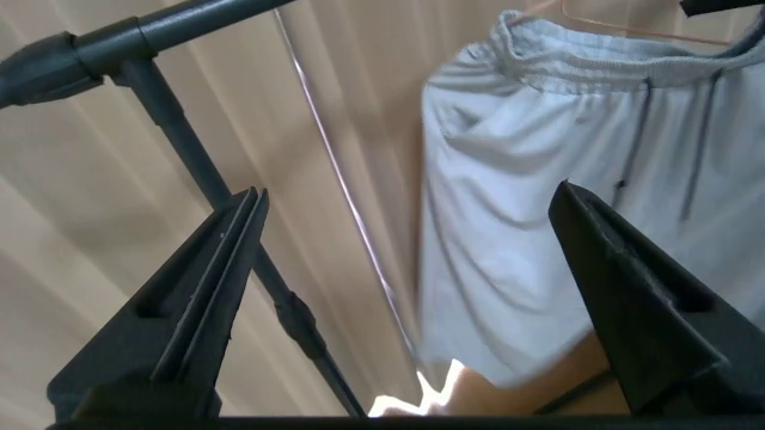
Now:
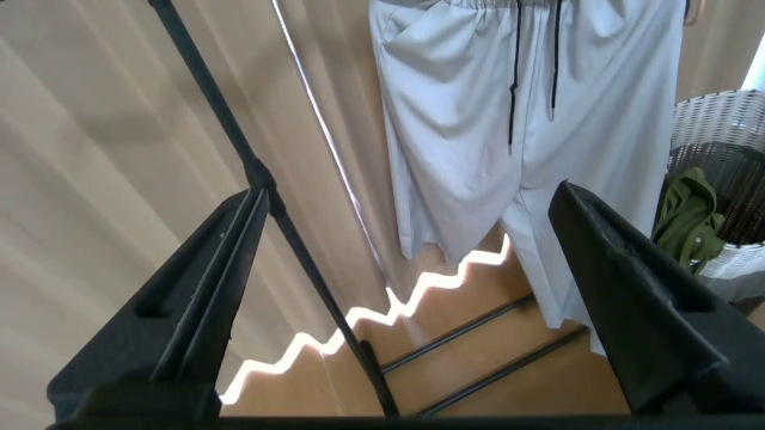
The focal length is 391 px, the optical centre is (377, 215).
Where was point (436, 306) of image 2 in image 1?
[476, 395]
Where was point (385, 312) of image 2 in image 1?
[417, 402]
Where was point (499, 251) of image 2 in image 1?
hidden
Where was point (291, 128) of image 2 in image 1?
[316, 216]
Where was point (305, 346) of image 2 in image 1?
out of view
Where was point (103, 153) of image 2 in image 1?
[94, 263]
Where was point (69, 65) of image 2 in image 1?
[56, 168]
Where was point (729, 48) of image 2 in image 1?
out of view
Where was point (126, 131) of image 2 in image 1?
[123, 237]
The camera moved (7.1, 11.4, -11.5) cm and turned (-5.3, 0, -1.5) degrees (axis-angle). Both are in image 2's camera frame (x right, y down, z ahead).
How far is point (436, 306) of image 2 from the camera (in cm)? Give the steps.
Match in image 1: (476, 395)
Lens distortion: small
Corrected for the turn = (476, 395) rotated by (5.3, 0, 1.5) degrees = (468, 355)
Parallax in y = 355 − 306 = 49 px
Pixels from centre = 355 − 215 = 140 px
Depth = (focal length × move down − pixels from centre × move ahead) / parallax = (391 × 11.4 − 140 × (-11.5)) / 49 = (4457.4 − (-1610)) / 49 = 6067.4 / 49 = 123.8 cm
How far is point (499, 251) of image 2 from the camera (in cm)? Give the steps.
Match in image 1: hidden, so can't triangulate
Depth by eye ≈ 127.4 cm
